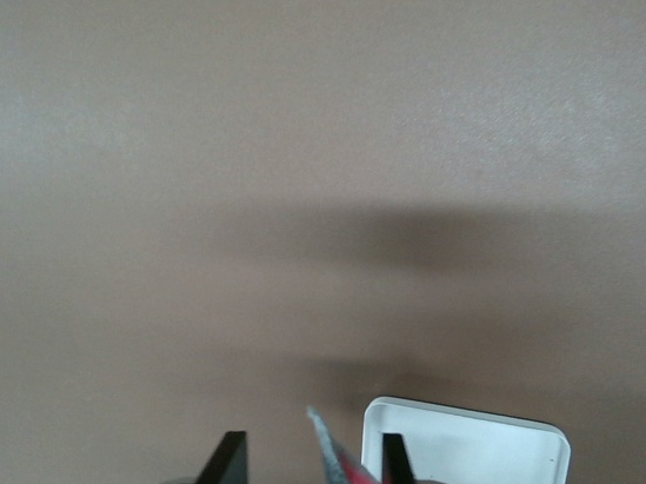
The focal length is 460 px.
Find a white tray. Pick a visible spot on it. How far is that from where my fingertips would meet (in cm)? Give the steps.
Where the fingertips would meet: at (312, 456), depth: about 16.4 cm
White tray: at (483, 458), depth: about 23.5 cm
Ahead = object depth - fingertip depth = 23.5 - 16.4 = 7.1 cm
Right of the fingertips: about 8.4 cm
Down from the fingertips: about 2.8 cm
Distance = sqrt(ahead^2 + right^2 + down^2) = sqrt(7.1^2 + 8.4^2 + 2.8^2) = 11.3 cm
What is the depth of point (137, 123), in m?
0.251
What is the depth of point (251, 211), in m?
0.243
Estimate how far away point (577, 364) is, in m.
0.215
